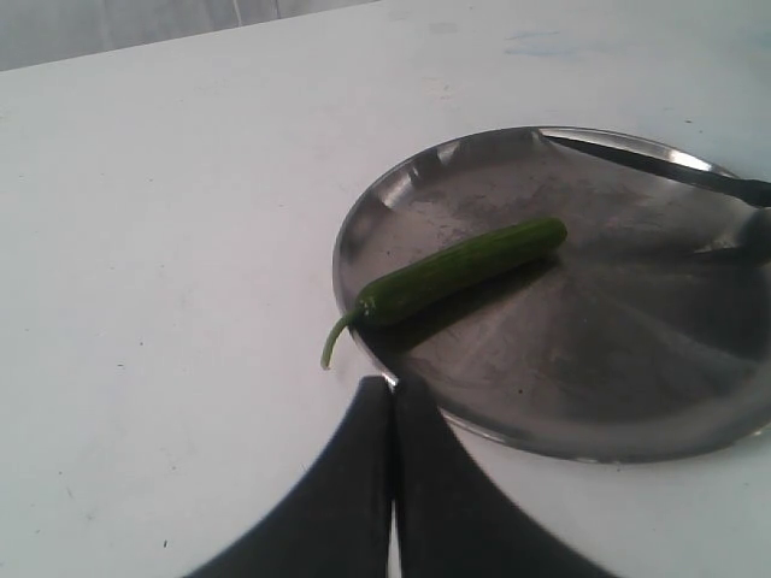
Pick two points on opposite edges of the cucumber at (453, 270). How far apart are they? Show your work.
Real size ≈ 14.4 cm
Opposite edges: (328, 336), (555, 218)
Size in pixels = √((555 - 328)² + (336 - 218)²) = 256 px
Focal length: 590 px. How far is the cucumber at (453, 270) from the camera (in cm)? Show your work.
Depth = focal length · real size / size in pixels = 590 · 14.4 / 256 = 33.2 cm
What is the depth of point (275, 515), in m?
0.07
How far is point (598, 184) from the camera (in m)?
0.38
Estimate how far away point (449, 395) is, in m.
0.27
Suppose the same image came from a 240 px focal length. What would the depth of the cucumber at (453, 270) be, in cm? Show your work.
Depth = focal length · real size / size in pixels = 240 · 14.4 / 256 = 13.5 cm
